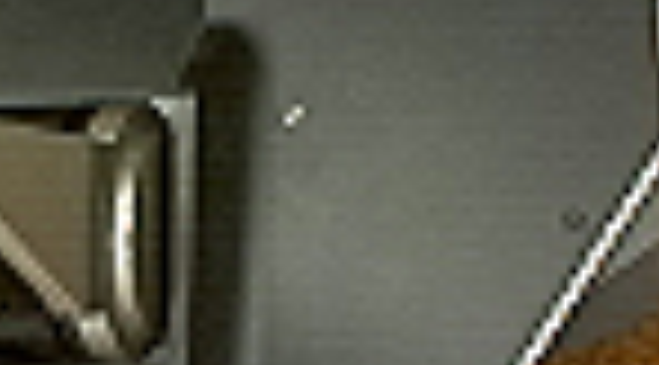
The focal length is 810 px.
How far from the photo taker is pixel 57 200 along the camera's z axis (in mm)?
324

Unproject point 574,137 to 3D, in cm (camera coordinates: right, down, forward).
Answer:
(11.0, -2.2, 39.6)

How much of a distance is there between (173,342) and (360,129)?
0.451 feet

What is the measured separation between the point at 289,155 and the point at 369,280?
0.071 metres

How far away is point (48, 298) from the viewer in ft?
1.091

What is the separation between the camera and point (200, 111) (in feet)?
1.358

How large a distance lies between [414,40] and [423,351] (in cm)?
15.0

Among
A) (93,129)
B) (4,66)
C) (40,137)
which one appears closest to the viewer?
(40,137)

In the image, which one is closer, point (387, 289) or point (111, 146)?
point (111, 146)

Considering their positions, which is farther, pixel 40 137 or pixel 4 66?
pixel 4 66

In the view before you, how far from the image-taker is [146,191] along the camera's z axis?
1.186 ft

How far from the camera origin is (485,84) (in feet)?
1.332

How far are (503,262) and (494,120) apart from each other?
0.067 meters

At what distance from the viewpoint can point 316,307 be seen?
393 millimetres

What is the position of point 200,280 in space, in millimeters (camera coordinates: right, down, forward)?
(-63, 48, 394)

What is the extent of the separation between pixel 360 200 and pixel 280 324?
7.1 centimetres

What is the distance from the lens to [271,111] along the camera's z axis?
0.411m

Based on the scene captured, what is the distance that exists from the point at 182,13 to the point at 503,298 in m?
0.227

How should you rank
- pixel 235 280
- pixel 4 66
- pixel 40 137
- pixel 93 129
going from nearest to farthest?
pixel 40 137
pixel 93 129
pixel 235 280
pixel 4 66

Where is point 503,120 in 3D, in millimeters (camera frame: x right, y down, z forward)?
(80, -30, 402)

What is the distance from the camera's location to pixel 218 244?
1.307ft

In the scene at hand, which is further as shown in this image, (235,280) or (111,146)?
(235,280)

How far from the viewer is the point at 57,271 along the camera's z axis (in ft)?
1.075
